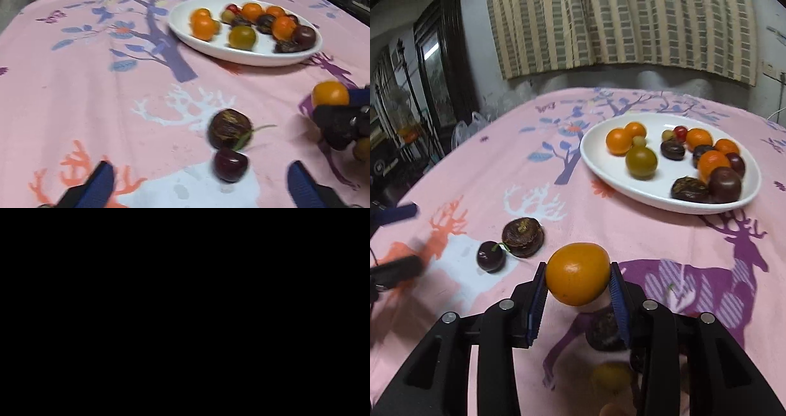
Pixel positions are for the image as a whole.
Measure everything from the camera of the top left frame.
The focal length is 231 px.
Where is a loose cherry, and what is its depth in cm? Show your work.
Position in the image: (230, 165)
Edges: (223, 181), (235, 151)
Apparent size = √((235 - 223)² + (181 - 151)²) = 32 px
Real size ≈ 2.5 cm
Distance from the camera = focal length × real size / apparent size = 231 × 2.5 / 32 = 18.0 cm
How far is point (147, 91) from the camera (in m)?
0.254
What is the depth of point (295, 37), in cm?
31.7
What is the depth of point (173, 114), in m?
0.231
